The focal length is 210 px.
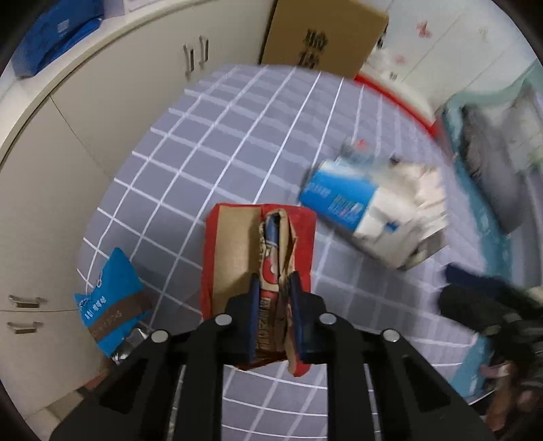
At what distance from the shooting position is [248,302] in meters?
0.09

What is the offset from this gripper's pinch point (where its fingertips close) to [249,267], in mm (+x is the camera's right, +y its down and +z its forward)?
(-14, -11, -8)

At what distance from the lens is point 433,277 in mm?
238

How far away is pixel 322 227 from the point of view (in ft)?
0.71

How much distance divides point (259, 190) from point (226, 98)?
0.486 ft

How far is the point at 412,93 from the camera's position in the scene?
1021 millimetres

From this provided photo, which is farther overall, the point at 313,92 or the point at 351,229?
the point at 313,92

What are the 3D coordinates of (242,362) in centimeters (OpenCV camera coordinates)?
(-1.2, 5.0, 6.6)

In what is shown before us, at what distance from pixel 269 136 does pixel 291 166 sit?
1.85 inches

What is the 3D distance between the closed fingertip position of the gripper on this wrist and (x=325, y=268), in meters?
0.09

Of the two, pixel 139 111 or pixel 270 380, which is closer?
pixel 270 380

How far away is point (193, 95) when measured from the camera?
0.759ft

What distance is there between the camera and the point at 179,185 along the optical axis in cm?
19.7

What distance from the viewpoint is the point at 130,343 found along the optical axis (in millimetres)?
140

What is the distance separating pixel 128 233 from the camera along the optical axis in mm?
174

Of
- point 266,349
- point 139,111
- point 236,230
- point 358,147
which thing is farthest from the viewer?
point 139,111

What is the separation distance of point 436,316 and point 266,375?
0.863 ft

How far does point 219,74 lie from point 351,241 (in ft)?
1.01

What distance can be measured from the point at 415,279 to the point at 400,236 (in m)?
0.10

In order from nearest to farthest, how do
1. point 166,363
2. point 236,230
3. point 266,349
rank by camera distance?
point 166,363
point 266,349
point 236,230

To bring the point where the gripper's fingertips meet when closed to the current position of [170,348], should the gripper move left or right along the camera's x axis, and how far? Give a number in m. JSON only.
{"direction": "left", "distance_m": 0.040}

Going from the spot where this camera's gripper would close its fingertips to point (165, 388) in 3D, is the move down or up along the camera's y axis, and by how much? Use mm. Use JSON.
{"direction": "down", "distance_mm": 21}

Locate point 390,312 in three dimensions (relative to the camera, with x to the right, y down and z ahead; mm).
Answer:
(142, 103, 210)

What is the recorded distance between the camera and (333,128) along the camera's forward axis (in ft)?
0.86

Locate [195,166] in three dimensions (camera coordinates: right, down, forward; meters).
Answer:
(-0.083, -0.065, 0.206)

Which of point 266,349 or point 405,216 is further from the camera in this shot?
point 405,216

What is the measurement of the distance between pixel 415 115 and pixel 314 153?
1.37 meters
